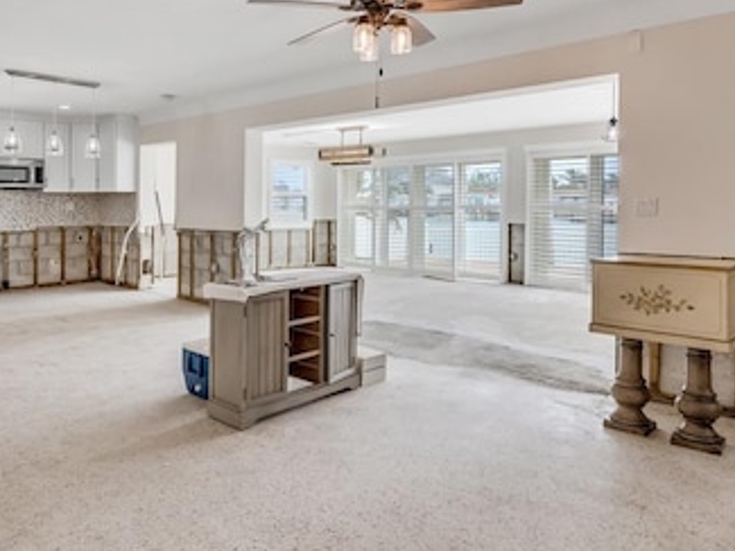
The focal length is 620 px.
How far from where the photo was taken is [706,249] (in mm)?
4298

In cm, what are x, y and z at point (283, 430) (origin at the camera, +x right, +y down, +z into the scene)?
(-53, 90, 376)

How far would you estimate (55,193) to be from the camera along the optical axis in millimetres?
8897

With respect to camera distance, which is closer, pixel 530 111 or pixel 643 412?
pixel 643 412

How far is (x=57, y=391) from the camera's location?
13.7ft

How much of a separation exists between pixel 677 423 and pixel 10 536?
375 cm

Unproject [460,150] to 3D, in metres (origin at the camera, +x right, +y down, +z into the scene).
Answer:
(1.49, -2.18, 10.67)

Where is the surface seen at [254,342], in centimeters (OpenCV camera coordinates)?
(-72, 40, 379)

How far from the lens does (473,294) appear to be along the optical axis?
926 centimetres

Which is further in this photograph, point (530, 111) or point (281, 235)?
point (281, 235)

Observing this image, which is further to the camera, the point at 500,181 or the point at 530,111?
the point at 500,181

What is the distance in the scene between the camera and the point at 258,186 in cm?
734

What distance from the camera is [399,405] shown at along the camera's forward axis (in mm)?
4330

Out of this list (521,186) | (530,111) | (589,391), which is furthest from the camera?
(521,186)

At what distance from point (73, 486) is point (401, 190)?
367 inches

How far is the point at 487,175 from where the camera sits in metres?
10.6

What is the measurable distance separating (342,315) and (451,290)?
5486 millimetres

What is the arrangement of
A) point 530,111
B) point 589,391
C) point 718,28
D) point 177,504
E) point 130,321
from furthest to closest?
point 530,111 > point 130,321 > point 589,391 > point 718,28 > point 177,504

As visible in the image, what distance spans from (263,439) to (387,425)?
2.58ft

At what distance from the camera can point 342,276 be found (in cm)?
442

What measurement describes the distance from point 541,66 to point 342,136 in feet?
21.8

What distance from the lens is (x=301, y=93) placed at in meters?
6.34

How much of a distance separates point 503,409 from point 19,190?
746 cm
